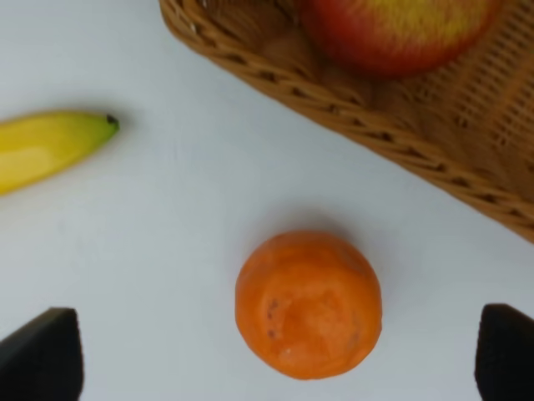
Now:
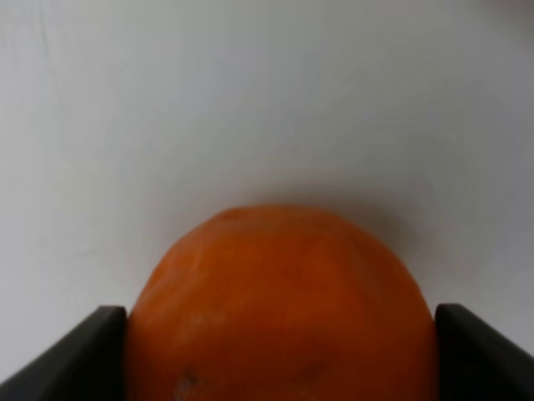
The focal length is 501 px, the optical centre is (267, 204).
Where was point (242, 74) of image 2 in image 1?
[265, 170]
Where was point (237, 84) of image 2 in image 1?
[262, 175]
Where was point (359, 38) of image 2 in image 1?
[320, 152]
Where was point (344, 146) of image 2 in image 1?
[316, 203]
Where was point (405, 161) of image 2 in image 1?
[346, 209]
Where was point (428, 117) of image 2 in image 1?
[356, 187]
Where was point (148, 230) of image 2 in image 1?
[217, 249]
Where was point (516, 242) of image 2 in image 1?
[405, 248]
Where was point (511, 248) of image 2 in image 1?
[403, 251]
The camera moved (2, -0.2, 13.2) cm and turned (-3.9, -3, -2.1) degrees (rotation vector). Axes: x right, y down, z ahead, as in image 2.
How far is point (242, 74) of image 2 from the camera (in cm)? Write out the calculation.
Same point in image 1: (265, 170)
Lens distortion: small
Corrected for the turn = (265, 170) rotated by (3.9, 3, 2.1) degrees = (293, 136)
Shift in y = 136 - 74 = 62 px
Pixels from centre = 136 - 204 = -68 px
Depth = (focal length * move down - pixels from centre * move ahead) / shift = (501 * (-0.2) - (-68) * 13.2) / 62 = (-100.2 - (-897.6)) / 62 = 797.4 / 62 = 12.9 cm
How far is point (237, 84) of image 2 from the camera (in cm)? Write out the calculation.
Same point in image 1: (262, 175)
Lens distortion: small
Corrected for the turn = (262, 175) rotated by (3.9, 3, 2.1) degrees = (290, 141)
Shift in y = 141 - 84 = 57 px
Pixels from centre = 141 - 204 = -63 px
Depth = (focal length * move down - pixels from centre * move ahead) / shift = (501 * (-0.2) - (-63) * 13.2) / 57 = (-100.2 - (-831.6)) / 57 = 731.4 / 57 = 12.8 cm
